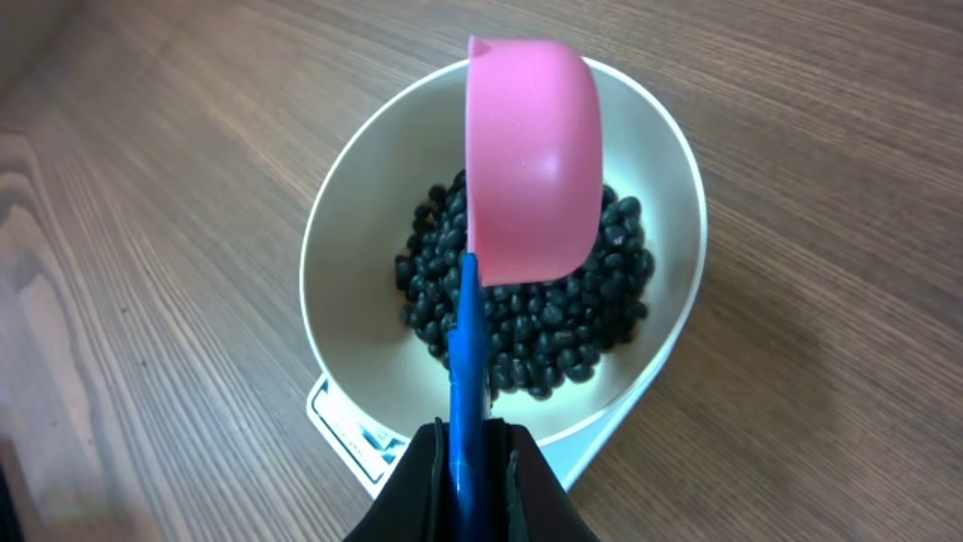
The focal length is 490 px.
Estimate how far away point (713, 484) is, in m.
0.224
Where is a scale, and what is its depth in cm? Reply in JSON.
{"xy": [369, 450], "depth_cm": 27.6}
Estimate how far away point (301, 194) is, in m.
0.380
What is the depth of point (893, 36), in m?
0.252
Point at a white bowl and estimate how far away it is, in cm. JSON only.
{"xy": [402, 155], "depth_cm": 24.7}
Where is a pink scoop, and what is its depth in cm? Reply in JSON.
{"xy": [533, 136], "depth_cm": 12.0}
